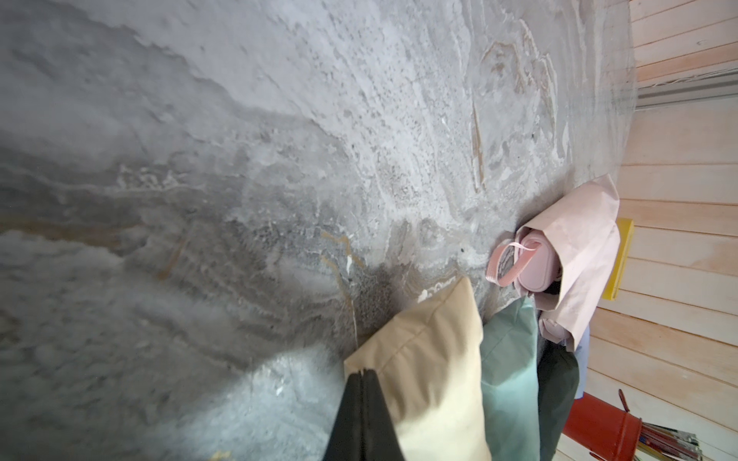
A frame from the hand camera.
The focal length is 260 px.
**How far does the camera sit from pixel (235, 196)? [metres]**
0.079 m

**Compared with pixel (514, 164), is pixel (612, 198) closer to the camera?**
No

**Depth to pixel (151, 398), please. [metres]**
0.074 m

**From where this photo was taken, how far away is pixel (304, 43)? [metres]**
0.085 m

